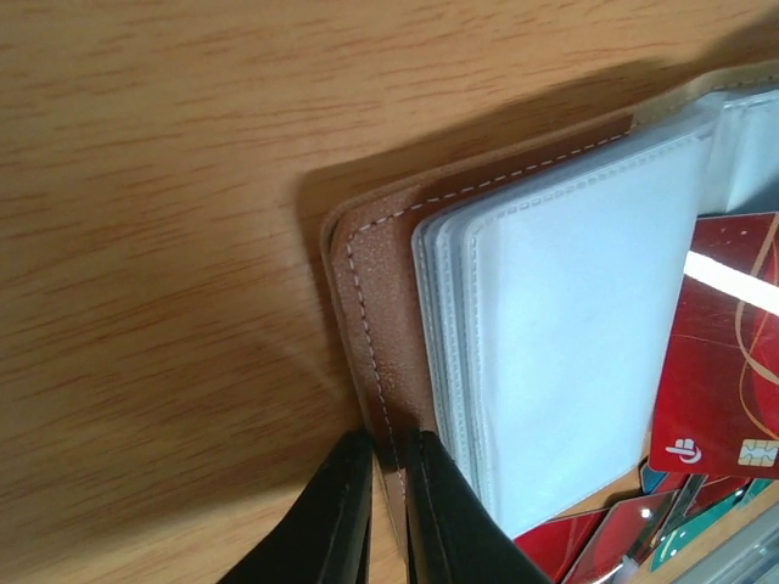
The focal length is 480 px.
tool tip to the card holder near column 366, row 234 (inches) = 2
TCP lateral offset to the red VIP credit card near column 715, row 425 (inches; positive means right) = 3
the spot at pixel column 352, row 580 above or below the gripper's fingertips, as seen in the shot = below
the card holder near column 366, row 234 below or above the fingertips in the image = above
